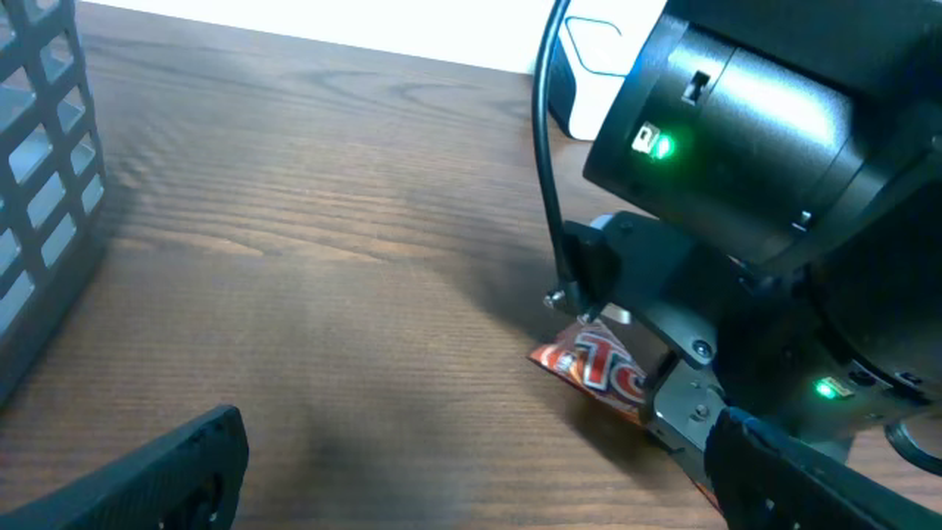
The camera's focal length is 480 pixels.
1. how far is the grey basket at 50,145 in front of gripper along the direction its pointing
Approx. 12.4 cm
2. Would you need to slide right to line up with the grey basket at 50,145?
No
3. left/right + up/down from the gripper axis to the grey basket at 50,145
Left by 17.3 cm, up by 3.2 cm
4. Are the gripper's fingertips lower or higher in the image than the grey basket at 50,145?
Lower
